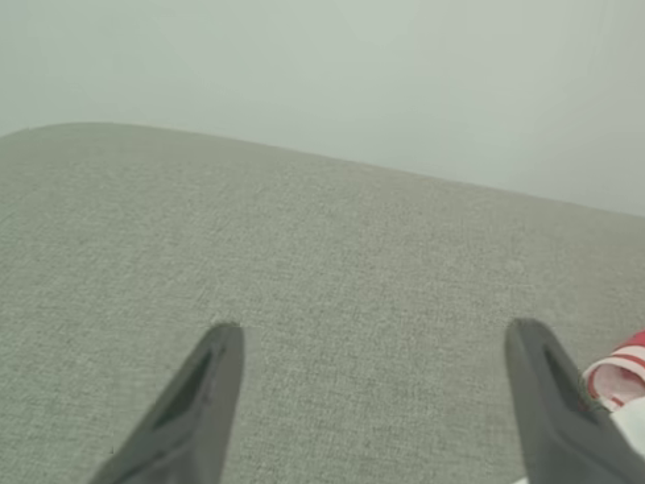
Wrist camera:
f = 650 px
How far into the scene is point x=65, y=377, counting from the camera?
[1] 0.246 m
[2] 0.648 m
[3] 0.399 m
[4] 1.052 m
[1] 0.246 m

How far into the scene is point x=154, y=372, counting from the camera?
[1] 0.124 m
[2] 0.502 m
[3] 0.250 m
[3] 0.250 m

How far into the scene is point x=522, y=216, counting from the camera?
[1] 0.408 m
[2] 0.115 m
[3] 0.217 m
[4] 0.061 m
[1] 0.408 m

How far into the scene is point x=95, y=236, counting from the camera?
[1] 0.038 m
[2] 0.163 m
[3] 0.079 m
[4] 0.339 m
[4] 0.339 m

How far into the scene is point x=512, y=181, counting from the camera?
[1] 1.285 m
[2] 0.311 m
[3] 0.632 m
[3] 0.632 m

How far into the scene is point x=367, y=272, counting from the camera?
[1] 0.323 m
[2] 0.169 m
[1] 0.323 m

